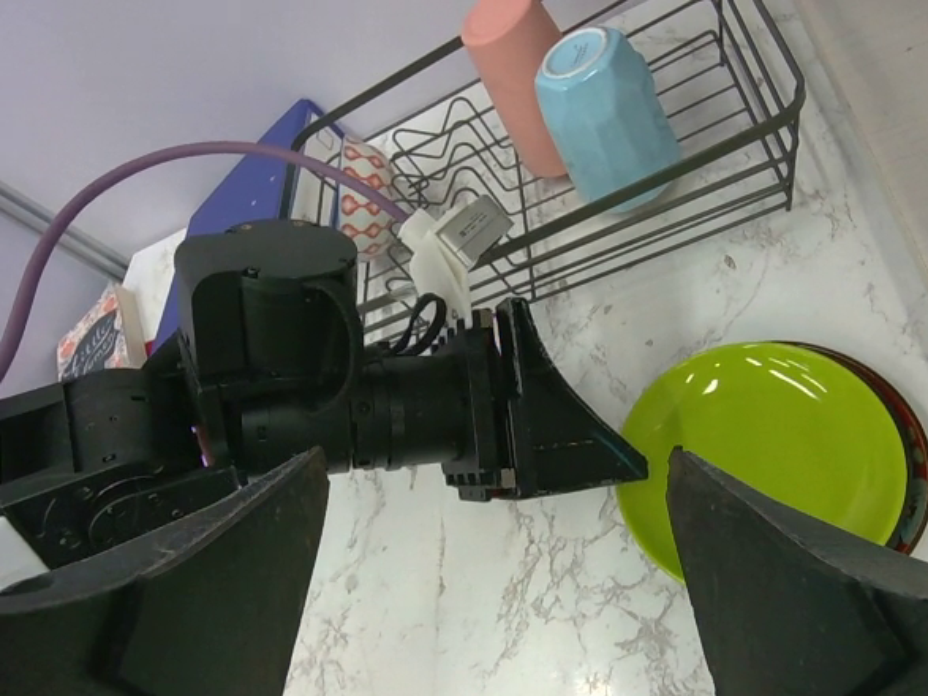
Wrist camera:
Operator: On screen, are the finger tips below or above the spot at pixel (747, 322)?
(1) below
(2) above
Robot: (1)
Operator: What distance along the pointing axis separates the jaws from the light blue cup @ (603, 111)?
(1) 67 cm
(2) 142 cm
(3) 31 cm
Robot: (3)
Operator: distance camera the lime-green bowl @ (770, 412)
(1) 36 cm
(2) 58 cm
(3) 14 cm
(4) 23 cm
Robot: (1)
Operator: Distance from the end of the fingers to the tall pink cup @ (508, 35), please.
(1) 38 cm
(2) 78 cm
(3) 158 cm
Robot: (1)
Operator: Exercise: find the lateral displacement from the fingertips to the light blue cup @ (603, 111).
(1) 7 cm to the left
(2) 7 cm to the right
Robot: (2)
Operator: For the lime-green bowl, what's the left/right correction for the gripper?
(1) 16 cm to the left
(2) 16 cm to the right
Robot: (2)
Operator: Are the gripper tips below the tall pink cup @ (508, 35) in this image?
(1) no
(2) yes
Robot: (2)
